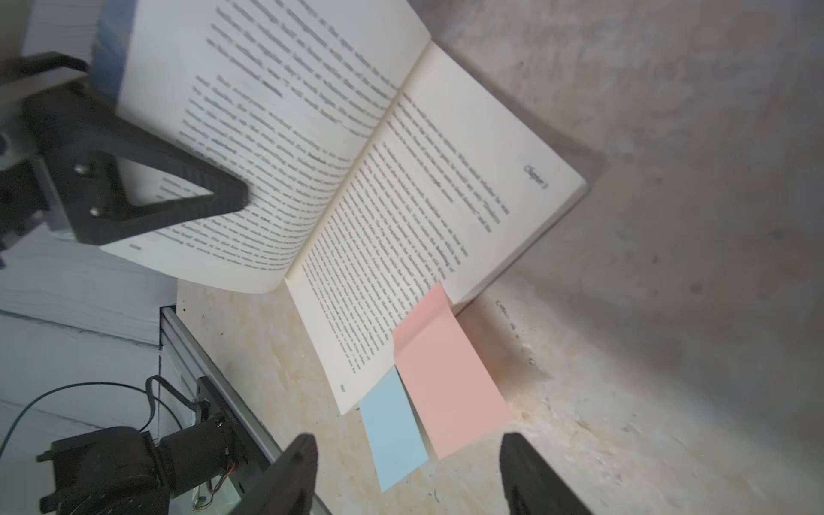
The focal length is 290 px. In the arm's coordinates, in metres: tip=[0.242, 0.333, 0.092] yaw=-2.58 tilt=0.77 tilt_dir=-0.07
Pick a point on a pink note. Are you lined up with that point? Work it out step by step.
Pink note: pixel (450, 379)
Where the gripper would land if lowered straight down: (484, 376)
Offset right in the picture ≈ -0.018 m
Offset up in the picture ≈ -0.006 m
Picture right, in the arm's axes = (cos(yaw), sin(yaw)) = (cos(-2.58), sin(-2.58)) = (-0.846, -0.533)
Picture up, in the arm's axes = (-sin(yaw), cos(yaw)) = (0.533, -0.846)
Move = offset right × picture right + offset up × picture up = -0.018 × (-0.846, -0.533) + (-0.006) × (0.533, -0.846) = (0.012, 0.015) m
Target = tip + move = (0.242, 0.333) + (0.012, 0.015) = (0.254, 0.348) m
Distance to move = √(0.012² + 0.015²) = 0.019 m
Lined up (within 0.02 m)? 0.019 < 0.02, so yes
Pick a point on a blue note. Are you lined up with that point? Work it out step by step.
Blue note: pixel (395, 432)
Where the gripper would land if lowered straight down: (484, 376)
Offset right in the picture ≈ -0.064 m
Offset up in the picture ≈ -0.053 m
Picture right, in the arm's axes = (cos(yaw), sin(yaw)) = (cos(-2.58), sin(-2.58)) = (-0.846, -0.533)
Picture up, in the arm's axes = (-sin(yaw), cos(yaw)) = (0.533, -0.846)
Move = offset right × picture right + offset up × picture up = -0.064 × (-0.846, -0.533) + (-0.053) × (0.533, -0.846) = (0.026, 0.079) m
Target = tip + move = (0.242, 0.333) + (0.026, 0.079) = (0.268, 0.412) m
Distance to move = √(0.026² + 0.079²) = 0.083 m
Lined up (within 0.02 m)? 0.083 ≥ 0.02, so no
